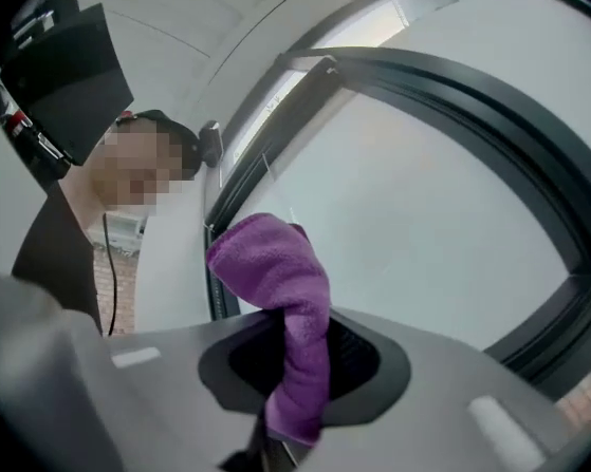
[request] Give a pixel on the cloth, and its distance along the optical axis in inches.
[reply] column 283, row 298, 3.3 inches
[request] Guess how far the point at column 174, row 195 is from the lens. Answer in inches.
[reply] 32.7 inches
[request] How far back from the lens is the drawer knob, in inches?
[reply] Not in the image
